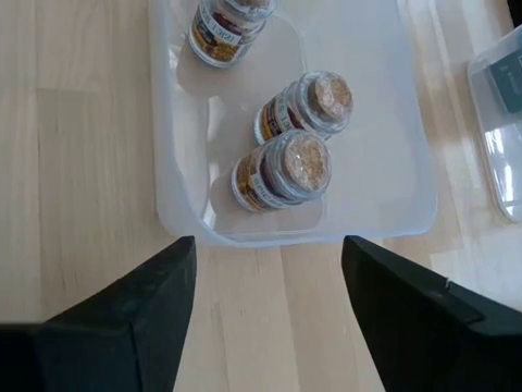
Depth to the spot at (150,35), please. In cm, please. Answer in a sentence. The camera's distance to the spot at (150,35) comes out to 22.7 centimetres.
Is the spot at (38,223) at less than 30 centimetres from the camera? yes
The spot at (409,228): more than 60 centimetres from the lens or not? no
